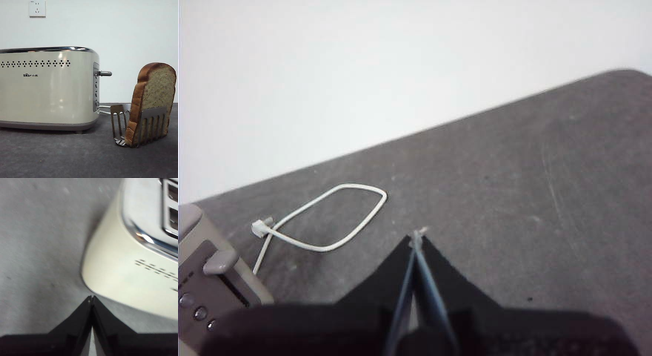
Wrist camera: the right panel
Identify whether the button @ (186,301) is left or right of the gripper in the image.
left
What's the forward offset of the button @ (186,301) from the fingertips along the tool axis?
Around 5.4 inches forward.
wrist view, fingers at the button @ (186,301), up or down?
Down from the camera's view.
